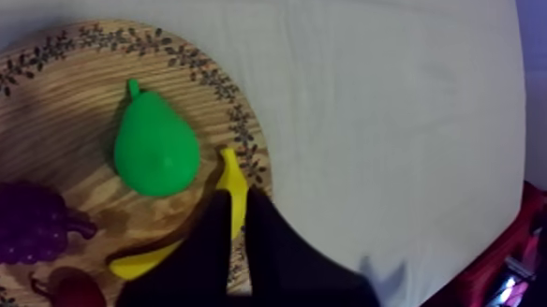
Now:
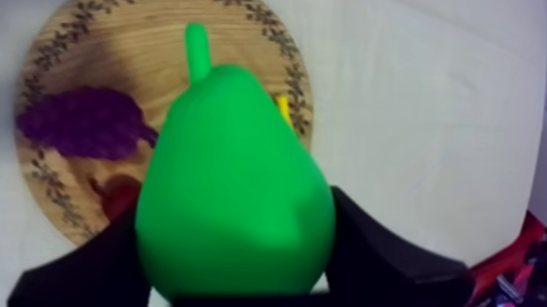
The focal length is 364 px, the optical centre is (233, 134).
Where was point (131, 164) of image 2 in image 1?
[70, 255]
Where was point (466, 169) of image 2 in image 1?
[454, 167]
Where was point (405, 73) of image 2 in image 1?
[369, 82]
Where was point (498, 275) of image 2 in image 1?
[506, 256]
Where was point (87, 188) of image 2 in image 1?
[30, 289]
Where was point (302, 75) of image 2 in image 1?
[247, 116]
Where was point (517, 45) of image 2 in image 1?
[485, 19]
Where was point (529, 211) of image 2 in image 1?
[525, 185]
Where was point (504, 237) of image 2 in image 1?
[504, 220]
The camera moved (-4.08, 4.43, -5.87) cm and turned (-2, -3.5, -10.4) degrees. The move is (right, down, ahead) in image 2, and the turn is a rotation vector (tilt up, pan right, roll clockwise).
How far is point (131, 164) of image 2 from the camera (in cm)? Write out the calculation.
Match in image 1: (70, 255)
Lens distortion: too large to triangulate
Depth by eye ≈ 37.1 cm
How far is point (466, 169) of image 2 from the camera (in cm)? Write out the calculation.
Match in image 1: (454, 167)
Lens distortion: too large to triangulate
Depth by eye ≈ 60.7 cm
